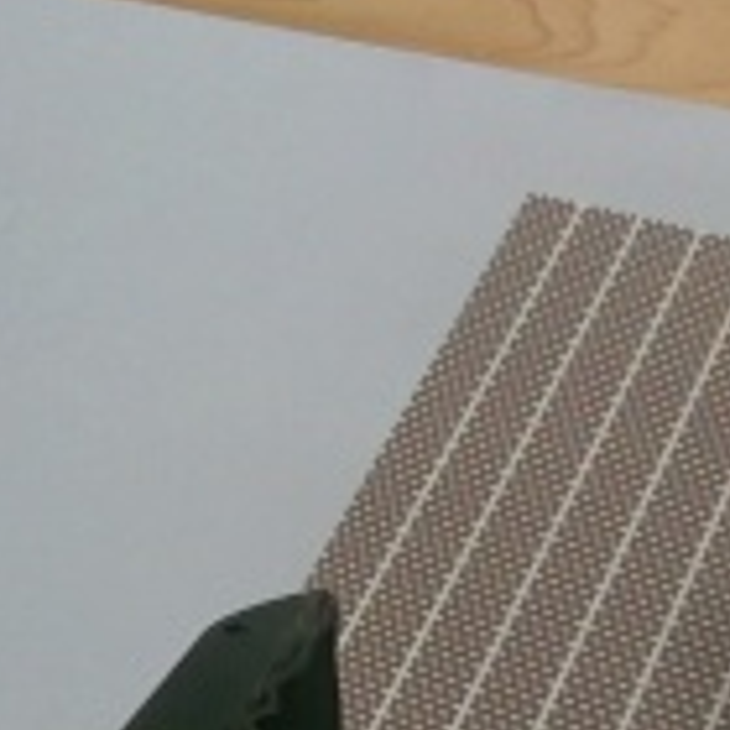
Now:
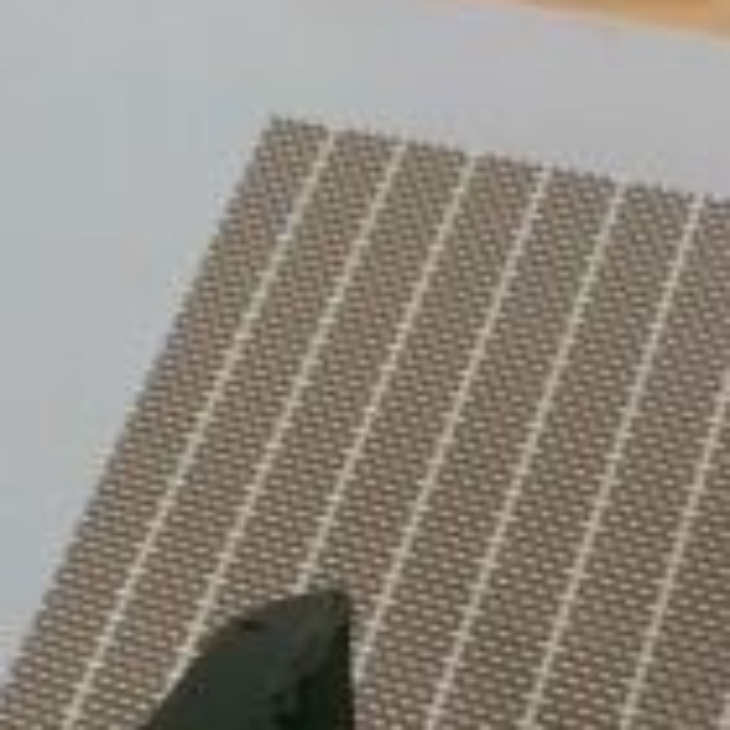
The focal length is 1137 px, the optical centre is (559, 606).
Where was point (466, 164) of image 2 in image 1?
[696, 241]
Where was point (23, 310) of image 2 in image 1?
[300, 343]
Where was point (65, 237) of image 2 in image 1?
[338, 286]
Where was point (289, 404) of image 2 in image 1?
[521, 435]
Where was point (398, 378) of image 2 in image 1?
[617, 420]
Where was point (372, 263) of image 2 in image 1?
[599, 323]
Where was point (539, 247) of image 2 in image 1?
out of view
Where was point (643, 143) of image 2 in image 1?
out of view
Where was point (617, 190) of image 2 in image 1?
out of view
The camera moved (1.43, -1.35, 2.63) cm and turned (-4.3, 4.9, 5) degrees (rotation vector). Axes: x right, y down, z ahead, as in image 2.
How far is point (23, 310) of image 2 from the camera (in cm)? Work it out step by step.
Same point in image 1: (300, 343)
Lens distortion: small
Without the rotation = (300, 343) rotated by (4.3, -4.9, -5) degrees = (162, 273)
Parallax in x = 162 - 23 = 139 px
Pixels from centre = 162 - 559 = -397 px
Depth = (focal length * move right - pixels from centre * move ahead) / parallax = (1137 * 1.43 - (-397) * 2.63) / 139 = (1625.91 - (-1044.11)) / 139 = 2670.02 / 139 = 19.2 cm
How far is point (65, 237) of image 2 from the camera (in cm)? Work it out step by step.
Same point in image 1: (338, 286)
Lens distortion: small
Without the rotation = (338, 286) rotated by (4.3, -4.9, -5) degrees = (196, 210)
Parallax in x = 196 - 65 = 131 px
Pixels from centre = 196 - 559 = -363 px
Depth = (focal length * move right - pixels from centre * move ahead) / parallax = (1137 * 1.43 - (-363) * 2.63) / 131 = (1625.91 - (-954.69)) / 131 = 2580.6 / 131 = 19.7 cm
